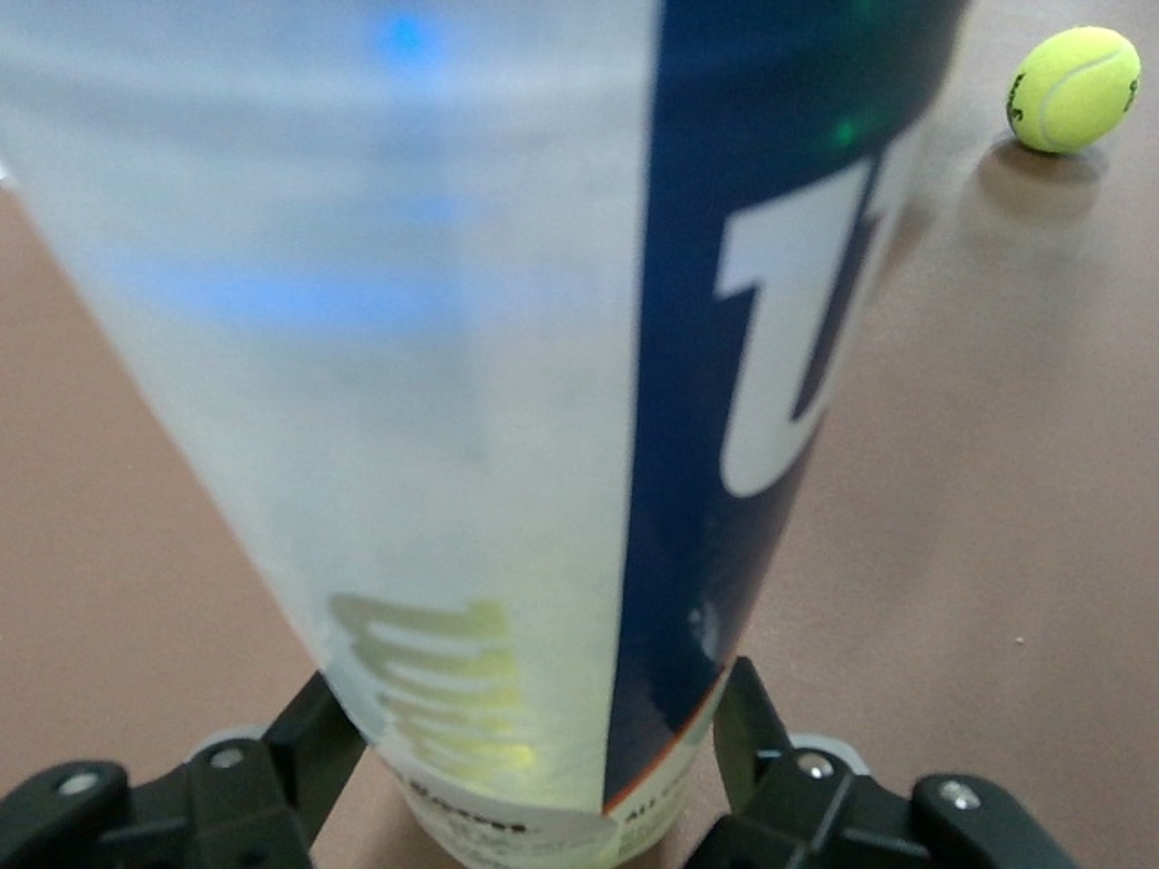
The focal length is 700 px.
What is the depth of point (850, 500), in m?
0.258
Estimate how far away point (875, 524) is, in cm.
25.1
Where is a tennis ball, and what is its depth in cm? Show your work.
Location: (1076, 85)
Edge pixels: (1034, 50), (1110, 127)
Size in pixels = sqrt((1110 - 1034)^2 + (127 - 50)^2) = 108 px
Actual size ≈ 6.4 cm
Depth = focal length * actual size / size in pixels = 700 * 6.4 / 108 = 41.5 cm
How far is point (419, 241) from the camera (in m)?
0.054
